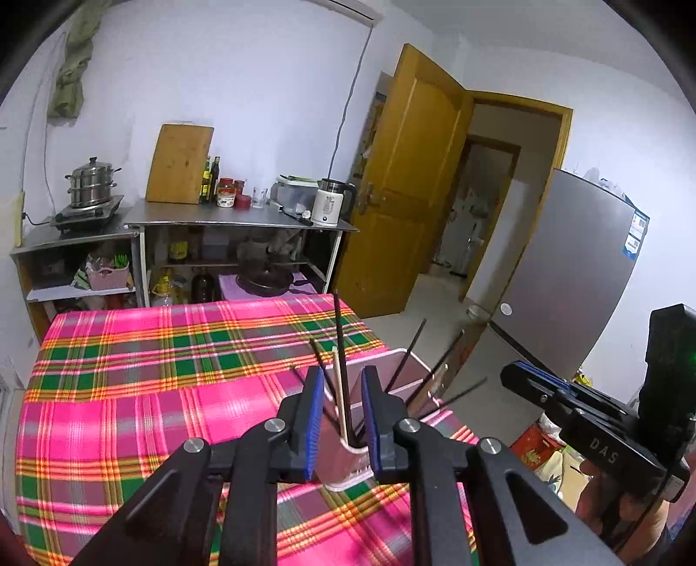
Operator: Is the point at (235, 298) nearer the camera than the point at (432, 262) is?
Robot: Yes.
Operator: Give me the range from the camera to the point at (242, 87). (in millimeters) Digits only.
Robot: 1049
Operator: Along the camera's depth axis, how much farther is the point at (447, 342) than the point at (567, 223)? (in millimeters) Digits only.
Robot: 1365
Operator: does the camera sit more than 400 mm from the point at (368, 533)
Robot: No.
